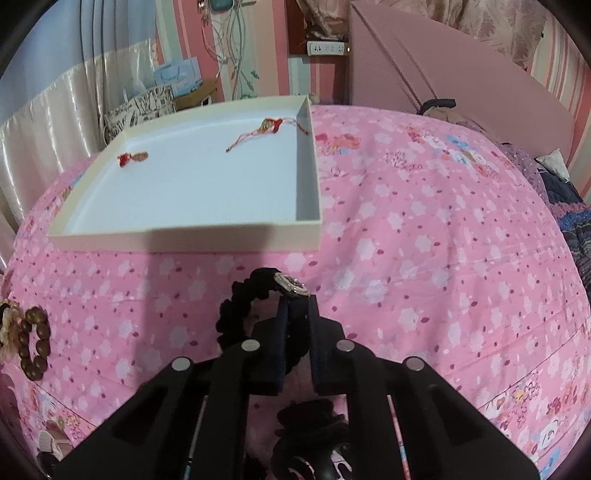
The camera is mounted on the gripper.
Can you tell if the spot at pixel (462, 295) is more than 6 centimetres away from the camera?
yes

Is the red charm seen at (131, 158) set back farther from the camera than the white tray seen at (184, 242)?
yes

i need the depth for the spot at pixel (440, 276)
14.7 centimetres

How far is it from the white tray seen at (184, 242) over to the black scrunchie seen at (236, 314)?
7.8 centimetres

